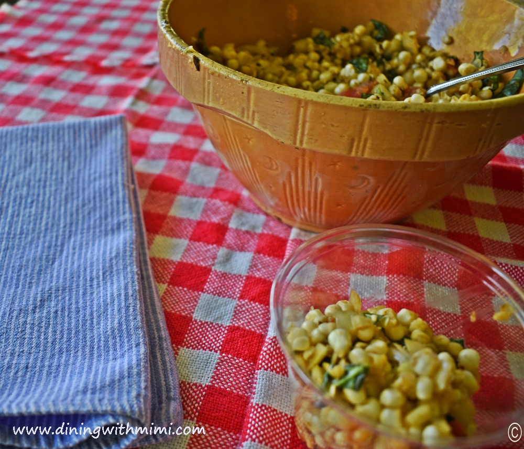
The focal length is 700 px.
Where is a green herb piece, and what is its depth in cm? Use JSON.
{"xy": [352, 377], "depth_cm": 30.7}
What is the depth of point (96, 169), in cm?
45.1
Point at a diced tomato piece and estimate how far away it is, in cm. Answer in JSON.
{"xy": [359, 90], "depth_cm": 42.0}
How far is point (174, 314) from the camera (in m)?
0.393
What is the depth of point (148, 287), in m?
0.396
